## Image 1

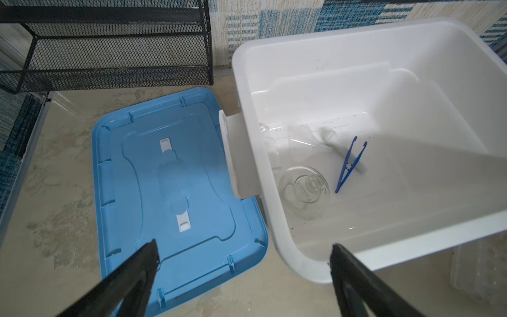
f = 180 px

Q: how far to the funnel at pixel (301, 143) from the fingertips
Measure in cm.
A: about 29.7 cm
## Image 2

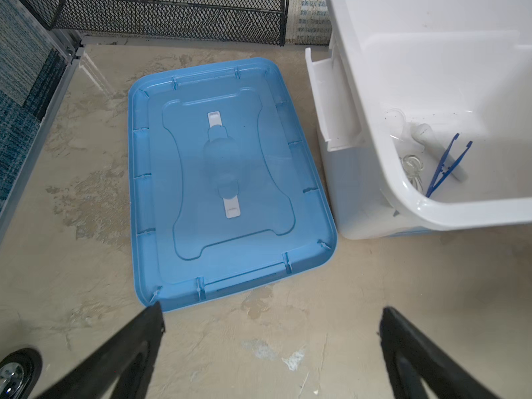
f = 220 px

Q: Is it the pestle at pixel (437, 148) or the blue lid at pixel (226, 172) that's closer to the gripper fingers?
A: the blue lid
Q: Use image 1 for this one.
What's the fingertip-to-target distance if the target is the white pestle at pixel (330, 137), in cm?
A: about 33.2 cm
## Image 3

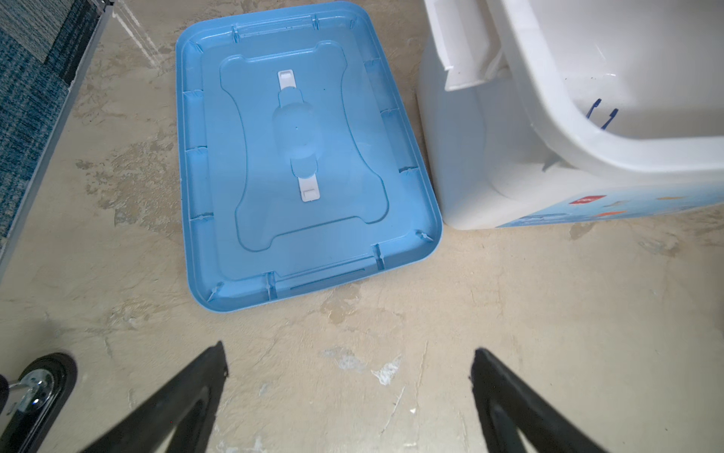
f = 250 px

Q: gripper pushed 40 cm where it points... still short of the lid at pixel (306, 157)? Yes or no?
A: no
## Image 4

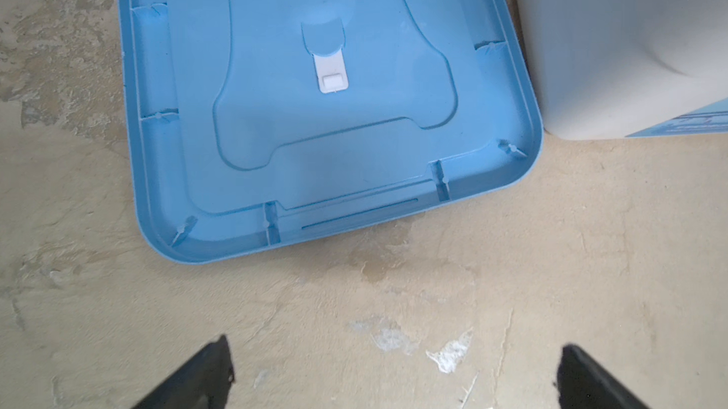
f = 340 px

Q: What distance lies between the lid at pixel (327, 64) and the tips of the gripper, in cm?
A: about 18.1 cm
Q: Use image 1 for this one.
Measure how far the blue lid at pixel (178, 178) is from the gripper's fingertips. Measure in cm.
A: about 25.1 cm
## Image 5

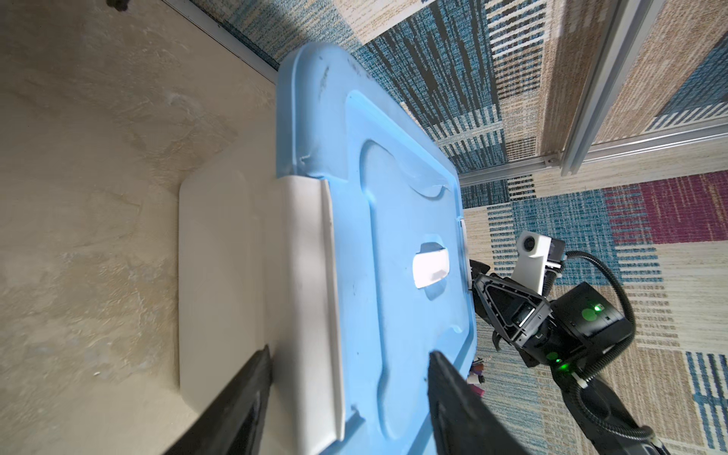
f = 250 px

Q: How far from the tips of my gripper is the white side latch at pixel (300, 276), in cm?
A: about 3.6 cm
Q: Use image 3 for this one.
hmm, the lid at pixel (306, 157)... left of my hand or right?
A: left
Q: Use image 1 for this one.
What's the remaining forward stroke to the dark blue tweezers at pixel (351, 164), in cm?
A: about 22.9 cm
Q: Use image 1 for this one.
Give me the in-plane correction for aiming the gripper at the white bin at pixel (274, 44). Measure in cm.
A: right: 4.0 cm / up: 10.2 cm
